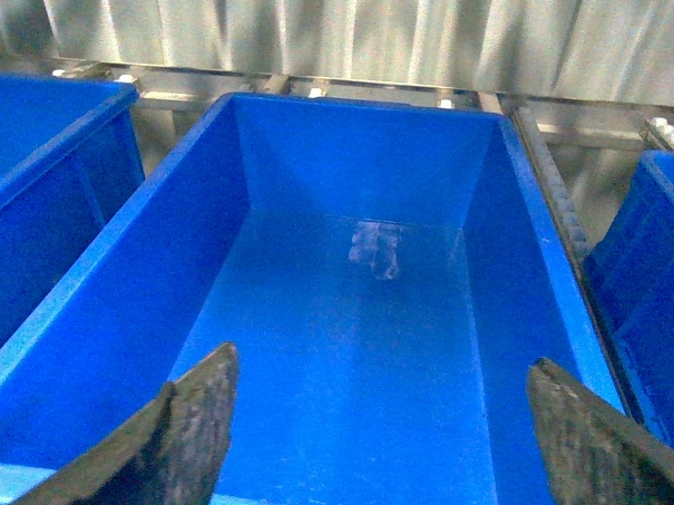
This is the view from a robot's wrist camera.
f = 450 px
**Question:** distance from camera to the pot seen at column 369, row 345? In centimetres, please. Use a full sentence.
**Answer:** This image doesn't seem to have a pot in it.

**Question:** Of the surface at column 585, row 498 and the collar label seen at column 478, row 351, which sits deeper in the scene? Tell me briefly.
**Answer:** No collar label in view, so I can't say.

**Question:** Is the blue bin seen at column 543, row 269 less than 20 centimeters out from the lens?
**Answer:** No.

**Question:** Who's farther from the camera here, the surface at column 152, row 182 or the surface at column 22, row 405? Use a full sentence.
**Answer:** Comparing the surface at column 22, row 405 and the surface at column 152, row 182, the more distant object is the surface at column 152, row 182.

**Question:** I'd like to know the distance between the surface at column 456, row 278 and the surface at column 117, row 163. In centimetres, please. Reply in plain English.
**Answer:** Straight-line distance, the surface at column 456, row 278 to the surface at column 117, row 163: 44.1 centimeters.

